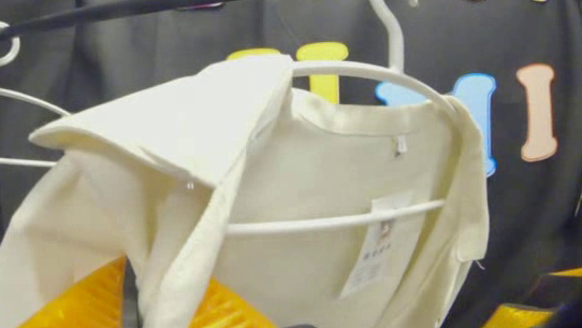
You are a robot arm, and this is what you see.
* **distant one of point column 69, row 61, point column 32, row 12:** point column 69, row 61
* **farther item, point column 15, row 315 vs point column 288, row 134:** point column 288, row 134
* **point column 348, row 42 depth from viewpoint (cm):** 95.8
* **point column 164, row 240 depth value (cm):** 13.3
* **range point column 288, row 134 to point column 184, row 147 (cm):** 10.4
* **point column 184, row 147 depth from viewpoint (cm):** 12.3
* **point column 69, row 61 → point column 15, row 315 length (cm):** 113.9
